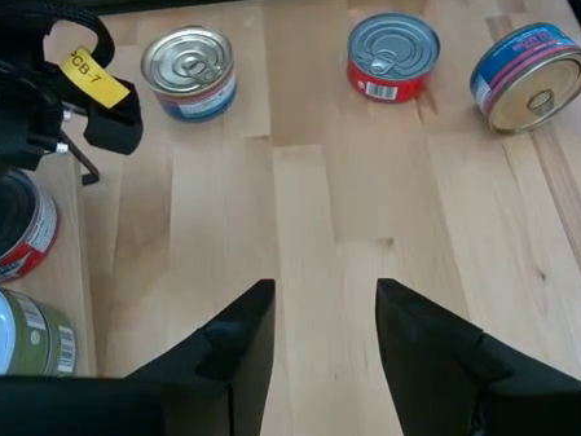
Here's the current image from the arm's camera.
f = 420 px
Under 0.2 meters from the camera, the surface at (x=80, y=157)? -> No
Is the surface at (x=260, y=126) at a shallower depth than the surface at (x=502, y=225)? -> No
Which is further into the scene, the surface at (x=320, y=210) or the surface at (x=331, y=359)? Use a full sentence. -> Looking at the surface at (x=320, y=210) and the surface at (x=331, y=359), the one further back is the surface at (x=320, y=210).
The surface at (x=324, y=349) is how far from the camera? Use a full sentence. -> The distance from the camera to the surface at (x=324, y=349) is 0.312 meters.
